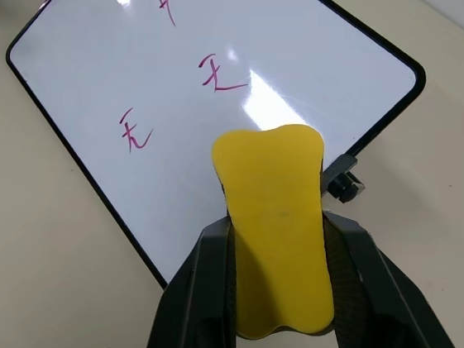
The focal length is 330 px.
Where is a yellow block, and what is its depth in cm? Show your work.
Pixel: (269, 169)
Opposite edges: (266, 131), (284, 325)
Apparent size = √((284 - 266)² + (325 - 131)²) = 195 px
Physical size ≈ 5.7 cm
Distance from the camera = focal length × physical size / apparent size = 330 × 5.7 / 195 = 9.6 cm
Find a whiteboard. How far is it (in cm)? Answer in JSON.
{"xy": [138, 82], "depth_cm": 23.6}
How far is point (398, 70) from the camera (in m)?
0.185
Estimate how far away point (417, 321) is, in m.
0.062
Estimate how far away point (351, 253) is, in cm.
7.4
